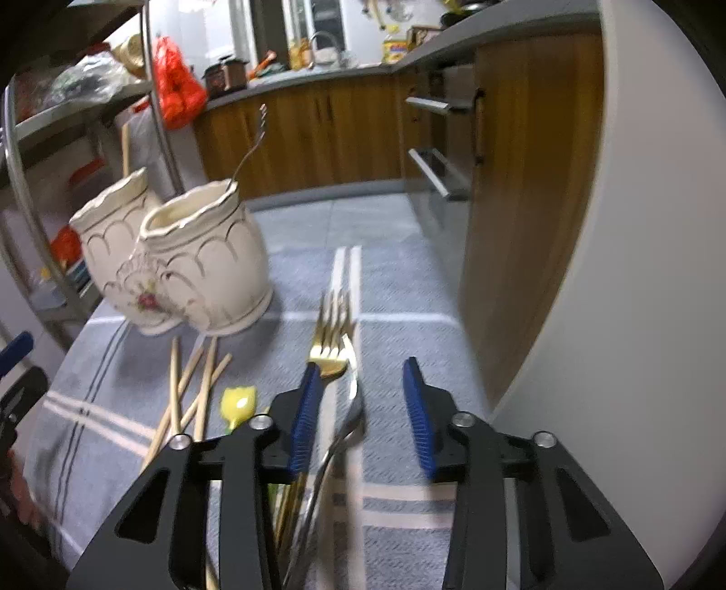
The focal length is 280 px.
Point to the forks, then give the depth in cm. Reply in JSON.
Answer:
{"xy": [336, 349], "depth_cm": 17.8}

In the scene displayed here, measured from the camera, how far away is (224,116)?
117.3 centimetres

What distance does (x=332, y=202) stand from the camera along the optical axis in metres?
1.59

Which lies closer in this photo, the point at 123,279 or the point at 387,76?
the point at 123,279

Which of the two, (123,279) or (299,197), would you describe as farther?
(299,197)

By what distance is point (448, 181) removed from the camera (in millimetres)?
676

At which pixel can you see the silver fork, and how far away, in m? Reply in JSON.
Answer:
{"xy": [344, 435], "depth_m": 0.133}

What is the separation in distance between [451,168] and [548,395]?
2.078 ft

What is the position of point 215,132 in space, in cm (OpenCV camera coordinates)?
(-85.4, -96.4, 122.9)

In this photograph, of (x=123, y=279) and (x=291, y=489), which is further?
(x=123, y=279)

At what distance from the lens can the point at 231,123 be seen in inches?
47.59

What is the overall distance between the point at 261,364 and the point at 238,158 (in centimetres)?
161.5

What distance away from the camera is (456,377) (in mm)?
154

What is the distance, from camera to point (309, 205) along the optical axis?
1.58 m

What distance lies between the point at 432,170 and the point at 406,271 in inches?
25.53

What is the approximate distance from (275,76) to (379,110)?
0.94 m

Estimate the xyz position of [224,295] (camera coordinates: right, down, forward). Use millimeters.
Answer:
(-91, -3, 168)

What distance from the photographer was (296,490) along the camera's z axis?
11.2cm

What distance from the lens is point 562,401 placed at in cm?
13.6
